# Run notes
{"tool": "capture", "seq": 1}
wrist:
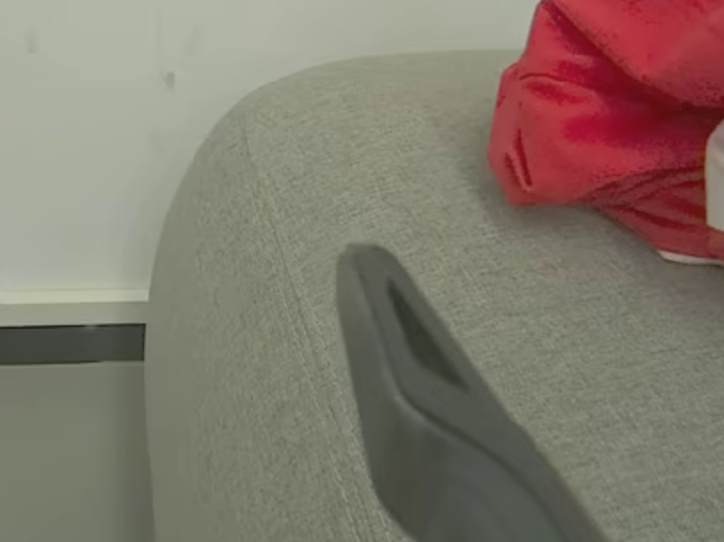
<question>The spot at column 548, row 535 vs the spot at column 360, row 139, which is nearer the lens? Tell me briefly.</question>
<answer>The spot at column 548, row 535, it seems.</answer>
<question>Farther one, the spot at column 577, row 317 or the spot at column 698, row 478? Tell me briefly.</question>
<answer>The farther one is the spot at column 577, row 317.</answer>
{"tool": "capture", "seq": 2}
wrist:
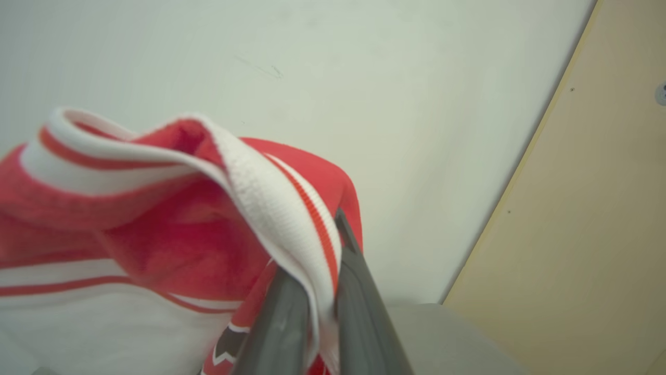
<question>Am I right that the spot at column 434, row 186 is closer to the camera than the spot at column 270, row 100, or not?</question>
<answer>No.</answer>
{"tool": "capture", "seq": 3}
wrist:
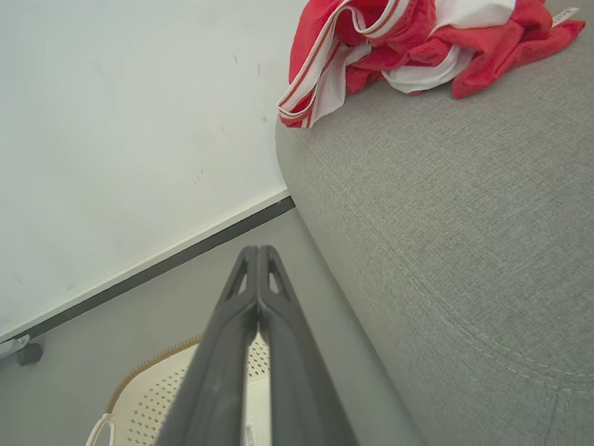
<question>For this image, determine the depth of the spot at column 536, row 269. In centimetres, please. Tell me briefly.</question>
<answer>It's about 17.3 centimeters away.</answer>
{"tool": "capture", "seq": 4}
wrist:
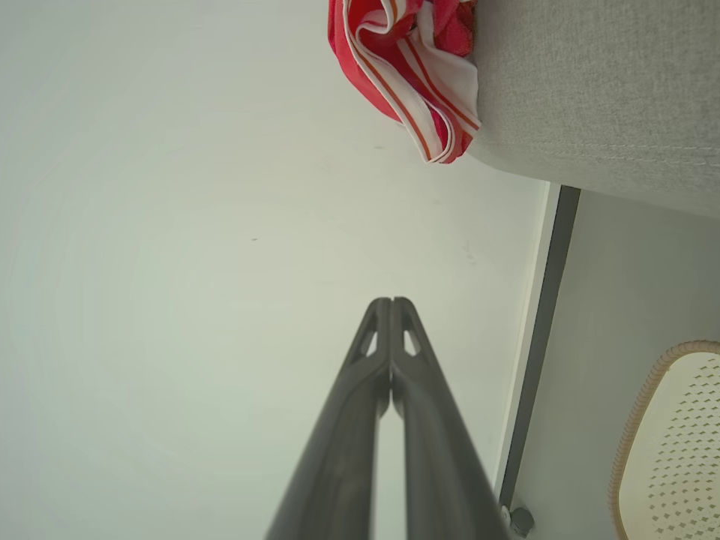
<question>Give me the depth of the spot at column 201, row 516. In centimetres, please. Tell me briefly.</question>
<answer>90.1 centimeters, roughly.</answer>
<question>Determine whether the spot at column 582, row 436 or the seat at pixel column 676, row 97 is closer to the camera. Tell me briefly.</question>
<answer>Should be the seat at pixel column 676, row 97.</answer>
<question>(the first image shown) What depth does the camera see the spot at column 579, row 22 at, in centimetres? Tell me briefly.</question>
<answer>About 28.5 centimeters from the camera.</answer>
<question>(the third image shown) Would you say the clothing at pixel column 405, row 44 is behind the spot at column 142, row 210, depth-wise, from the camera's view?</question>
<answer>No.</answer>
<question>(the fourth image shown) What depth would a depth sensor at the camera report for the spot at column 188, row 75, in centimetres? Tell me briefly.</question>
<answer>Estimated at 56.3 centimeters.</answer>
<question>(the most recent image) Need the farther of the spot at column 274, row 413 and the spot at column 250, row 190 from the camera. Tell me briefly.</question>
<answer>The spot at column 274, row 413.</answer>
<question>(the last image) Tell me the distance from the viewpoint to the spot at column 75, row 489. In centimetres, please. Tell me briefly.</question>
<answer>Maybe 83.6 centimeters.</answer>
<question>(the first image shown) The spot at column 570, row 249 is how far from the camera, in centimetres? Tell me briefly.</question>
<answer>About 29.4 centimeters from the camera.</answer>
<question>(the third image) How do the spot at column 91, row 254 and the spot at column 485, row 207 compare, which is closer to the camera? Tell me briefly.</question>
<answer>The spot at column 485, row 207 is closer to the camera.</answer>
